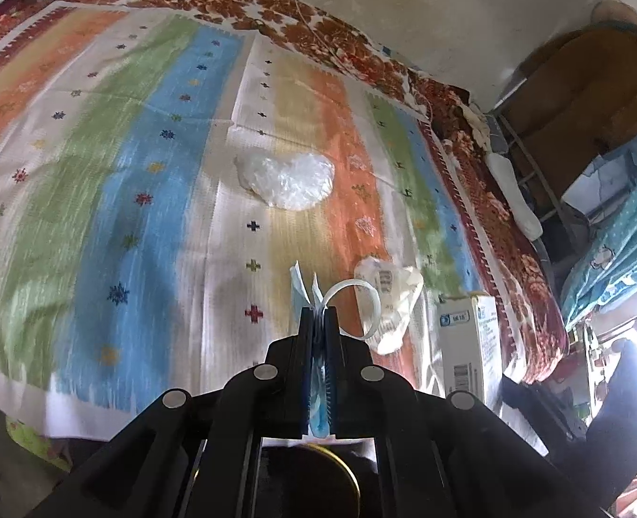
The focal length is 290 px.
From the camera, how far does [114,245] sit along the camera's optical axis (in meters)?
0.25

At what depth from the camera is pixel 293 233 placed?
15.28 inches

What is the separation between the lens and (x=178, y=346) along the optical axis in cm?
24.7

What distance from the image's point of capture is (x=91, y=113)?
28.7 centimetres

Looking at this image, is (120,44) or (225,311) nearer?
(225,311)

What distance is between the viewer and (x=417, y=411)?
0.06m

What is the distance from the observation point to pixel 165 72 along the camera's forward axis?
0.40 m

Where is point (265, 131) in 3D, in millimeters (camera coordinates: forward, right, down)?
(444, -88, -211)

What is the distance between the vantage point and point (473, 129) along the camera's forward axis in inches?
40.89

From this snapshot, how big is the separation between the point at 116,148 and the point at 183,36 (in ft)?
1.32

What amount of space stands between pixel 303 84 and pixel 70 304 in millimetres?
626

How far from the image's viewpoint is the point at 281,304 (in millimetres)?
326

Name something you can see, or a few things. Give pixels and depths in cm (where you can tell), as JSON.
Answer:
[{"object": "crumpled white wrapper", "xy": [391, 299], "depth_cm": 37.2}, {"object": "light blue face mask", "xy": [297, 293]}, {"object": "clear plastic bag", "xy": [287, 181]}]

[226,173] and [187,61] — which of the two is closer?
[226,173]

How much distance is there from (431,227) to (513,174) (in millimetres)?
785

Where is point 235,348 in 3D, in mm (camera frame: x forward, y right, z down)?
(275, -83, 91)

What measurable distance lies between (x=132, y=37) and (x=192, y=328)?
620 mm

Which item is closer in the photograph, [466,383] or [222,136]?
[466,383]
